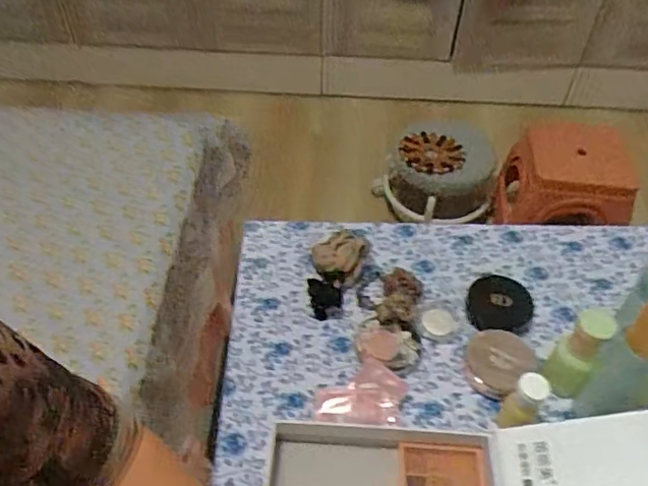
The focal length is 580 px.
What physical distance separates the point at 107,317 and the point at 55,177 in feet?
0.86

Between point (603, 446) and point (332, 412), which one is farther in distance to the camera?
point (332, 412)

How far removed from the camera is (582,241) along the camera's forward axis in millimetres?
719

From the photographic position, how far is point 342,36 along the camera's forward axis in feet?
5.36

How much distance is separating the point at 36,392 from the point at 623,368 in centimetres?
48.2

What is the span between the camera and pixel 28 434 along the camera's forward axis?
28.7 centimetres

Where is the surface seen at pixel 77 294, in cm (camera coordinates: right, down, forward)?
(-30.4, 6.4, 71.9)

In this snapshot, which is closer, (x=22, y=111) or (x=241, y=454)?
(x=241, y=454)

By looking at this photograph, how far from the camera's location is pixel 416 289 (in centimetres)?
62.2

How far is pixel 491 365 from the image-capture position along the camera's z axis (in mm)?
580

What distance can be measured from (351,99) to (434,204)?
59.3cm

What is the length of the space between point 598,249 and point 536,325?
153 millimetres

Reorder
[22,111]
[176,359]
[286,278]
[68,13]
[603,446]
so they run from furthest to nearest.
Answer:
1. [68,13]
2. [22,111]
3. [176,359]
4. [286,278]
5. [603,446]

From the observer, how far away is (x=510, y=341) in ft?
1.97

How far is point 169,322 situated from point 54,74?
70.02 inches

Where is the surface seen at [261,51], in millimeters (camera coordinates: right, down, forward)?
(-187, -579, 1756)

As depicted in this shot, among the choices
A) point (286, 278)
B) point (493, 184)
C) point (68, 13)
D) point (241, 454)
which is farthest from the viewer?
point (68, 13)

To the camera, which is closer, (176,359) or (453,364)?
(453,364)

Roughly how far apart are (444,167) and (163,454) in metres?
1.09

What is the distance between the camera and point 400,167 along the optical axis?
54.88 inches

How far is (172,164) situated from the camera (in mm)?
883

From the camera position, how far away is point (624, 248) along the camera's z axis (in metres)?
0.71

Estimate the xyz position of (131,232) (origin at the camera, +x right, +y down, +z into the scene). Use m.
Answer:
(-0.261, -0.014, 0.789)
